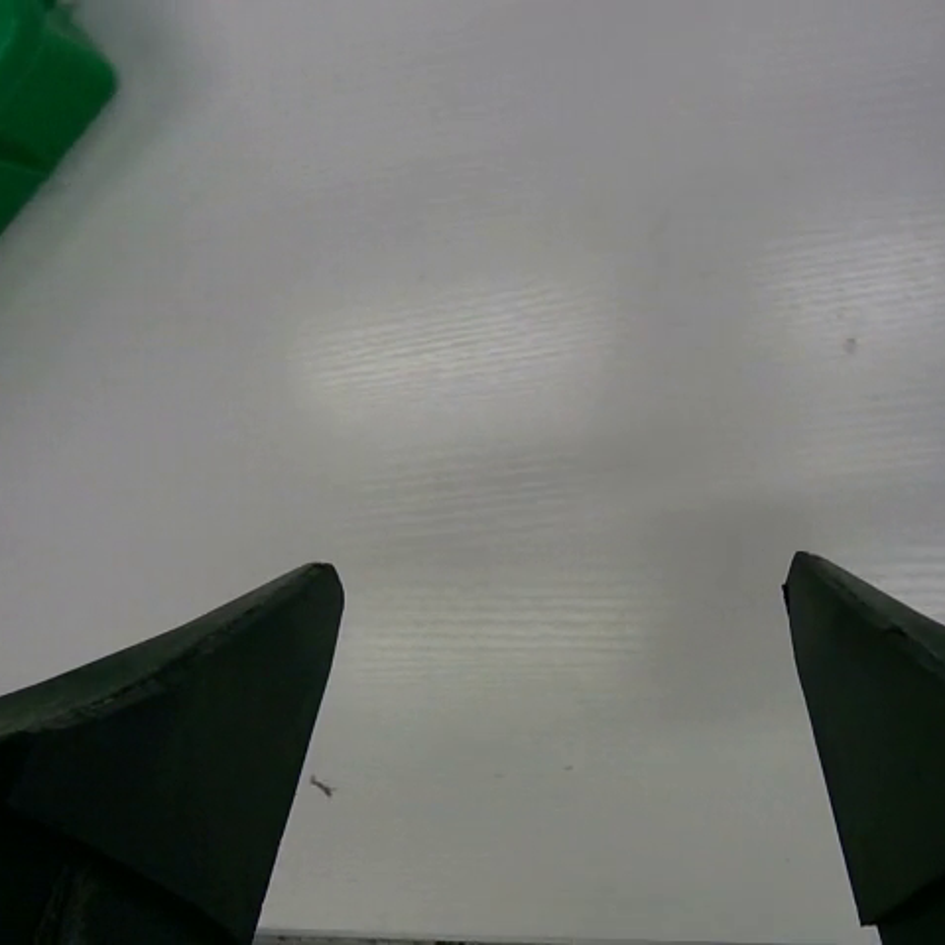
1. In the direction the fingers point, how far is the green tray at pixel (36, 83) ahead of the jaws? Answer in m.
0.213 m from the fingertips.
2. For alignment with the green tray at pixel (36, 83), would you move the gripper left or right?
Confirmed: left.
